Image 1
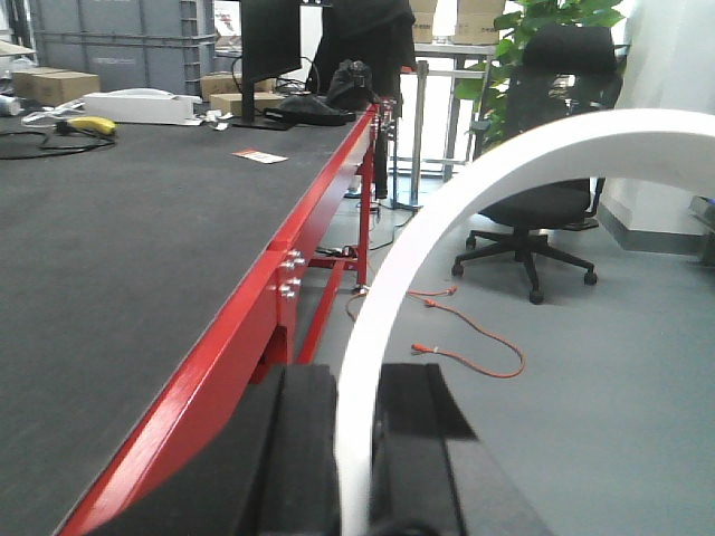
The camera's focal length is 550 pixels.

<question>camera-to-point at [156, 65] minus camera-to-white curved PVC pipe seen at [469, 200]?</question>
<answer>around 1.92 metres</answer>
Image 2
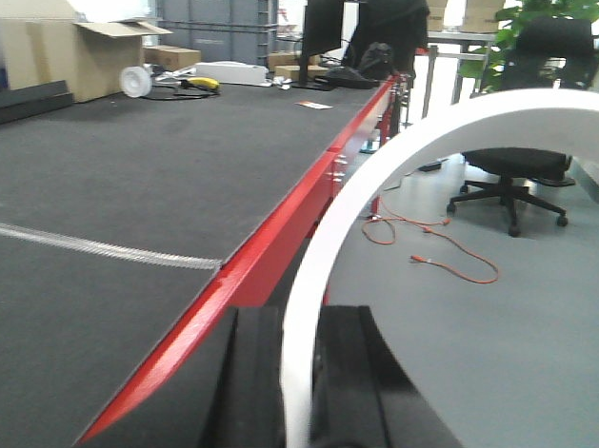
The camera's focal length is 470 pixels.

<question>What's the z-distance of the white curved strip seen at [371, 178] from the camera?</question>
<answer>around 0.13 metres</answer>
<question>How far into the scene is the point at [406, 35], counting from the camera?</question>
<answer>around 2.47 metres</answer>
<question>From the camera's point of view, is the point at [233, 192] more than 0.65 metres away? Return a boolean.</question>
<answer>true</answer>
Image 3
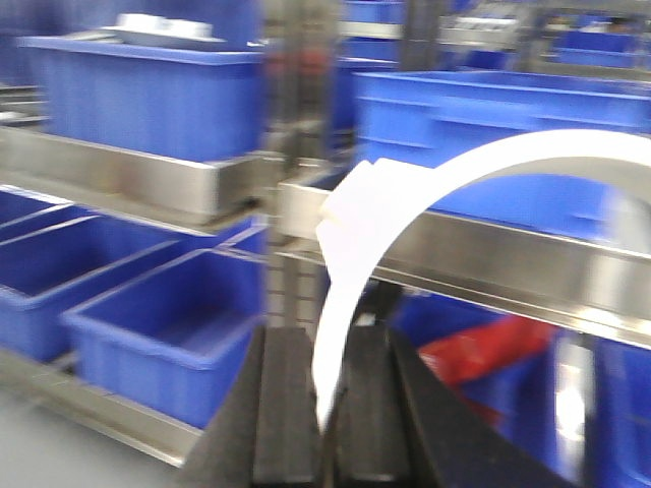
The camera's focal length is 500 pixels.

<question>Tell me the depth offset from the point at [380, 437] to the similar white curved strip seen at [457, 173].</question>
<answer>around 0.04 metres</answer>
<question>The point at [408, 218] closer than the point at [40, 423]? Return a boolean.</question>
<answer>true</answer>
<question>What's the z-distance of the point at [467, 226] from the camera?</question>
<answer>around 0.59 metres</answer>
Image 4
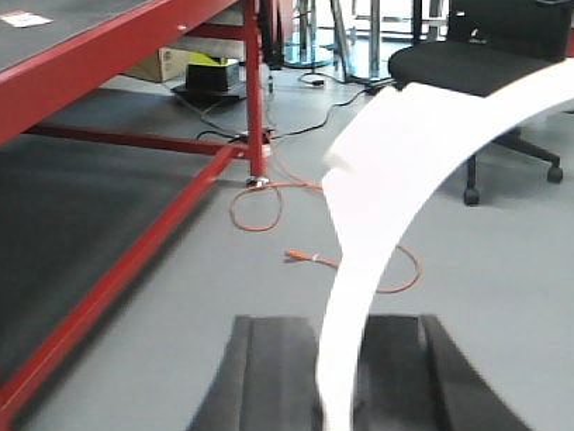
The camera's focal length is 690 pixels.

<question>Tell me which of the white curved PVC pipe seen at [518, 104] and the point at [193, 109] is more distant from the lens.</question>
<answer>the point at [193, 109]</answer>
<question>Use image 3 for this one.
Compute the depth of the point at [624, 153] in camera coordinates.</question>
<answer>around 0.12 metres</answer>
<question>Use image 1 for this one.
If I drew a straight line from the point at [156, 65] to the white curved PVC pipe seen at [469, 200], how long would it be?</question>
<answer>around 2.15 metres</answer>
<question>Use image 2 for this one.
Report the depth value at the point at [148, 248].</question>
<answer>around 0.68 metres</answer>
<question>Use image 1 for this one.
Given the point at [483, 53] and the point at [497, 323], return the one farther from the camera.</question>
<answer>the point at [483, 53]</answer>
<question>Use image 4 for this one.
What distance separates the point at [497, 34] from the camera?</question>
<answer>around 2.52 metres</answer>
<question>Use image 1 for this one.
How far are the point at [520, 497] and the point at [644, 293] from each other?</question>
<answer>around 2.67 metres</answer>
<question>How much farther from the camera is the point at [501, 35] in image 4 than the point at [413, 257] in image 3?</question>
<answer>1.89 metres</answer>
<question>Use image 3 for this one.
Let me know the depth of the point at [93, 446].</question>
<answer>around 1.11 metres</answer>
